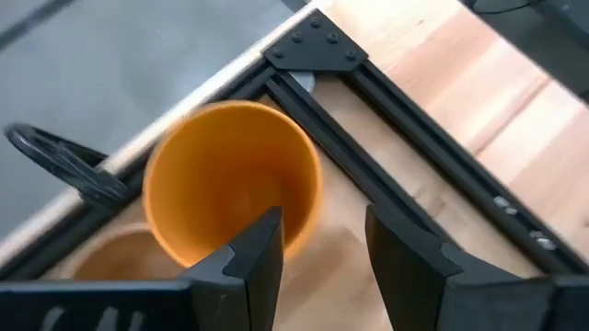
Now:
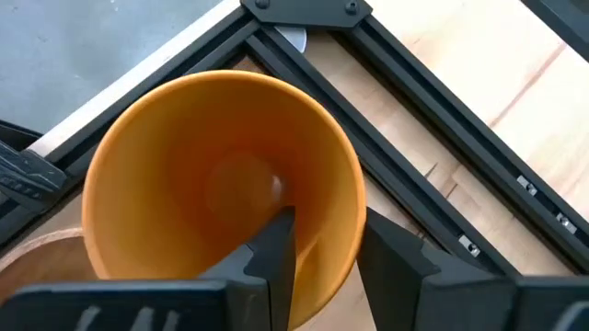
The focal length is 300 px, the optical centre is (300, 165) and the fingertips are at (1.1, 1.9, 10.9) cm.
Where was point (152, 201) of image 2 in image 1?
[190, 208]
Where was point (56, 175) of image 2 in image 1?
[121, 188]
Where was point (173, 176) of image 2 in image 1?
[205, 189]
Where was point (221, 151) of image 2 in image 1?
[240, 171]
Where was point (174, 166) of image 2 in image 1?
[205, 182]
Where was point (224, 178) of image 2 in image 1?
[242, 193]
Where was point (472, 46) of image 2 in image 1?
[460, 82]
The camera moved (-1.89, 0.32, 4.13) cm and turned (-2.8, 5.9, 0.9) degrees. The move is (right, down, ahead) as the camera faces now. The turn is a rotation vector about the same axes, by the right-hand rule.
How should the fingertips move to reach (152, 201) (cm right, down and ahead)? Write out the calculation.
Match in image 1: (190, 208)
Lens distortion: small
Without the rotation = (190, 208) rotated by (2.8, -5.9, -0.9) degrees = (155, 197)
Disparity in y = 197 - 201 = -4 px, too small to triangulate
Depth ~ 11.0 cm
Right of the camera = (x - centre x) * depth / focal length = (152 - 300) * 11.0 / 300 = -5.4 cm
Down from the camera = (y - centre y) * depth / focal length = (201 - 165) * 11.0 / 300 = 1.3 cm
Offset = (right, down, depth) - fingertips = (-5.4, 1.3, 11.0) - (1.1, 1.9, 10.9) = (-6.5, -0.6, 0.1) cm
Is that point where the fingertips would close? no
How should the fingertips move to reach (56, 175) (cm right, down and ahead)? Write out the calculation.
Match in image 1: (121, 188)
Lens distortion: small
Without the rotation = (121, 188) rotated by (2.8, -5.9, -0.9) degrees = (77, 178)
Disparity in x = 77 - 56 = 21 px
Pixels from centre = 77 - 300 = -223 px
Depth = (focal length * move right - pixels from centre * move ahead) / disparity = (300 * (-1.89) - (-223) * 4.13) / 21 = (-567 - (-920.99)) / 21 = 353.99 / 21 = 16.9 cm
Right of the camera ~ -13.9 cm
Down from the camera ~ 0.6 cm
Offset = (right, down, depth) - fingertips = (-13.9, 0.6, 16.9) - (1.1, 1.9, 10.9) = (-15.0, -1.3, 6.0) cm
Is that point where the fingertips would close? no
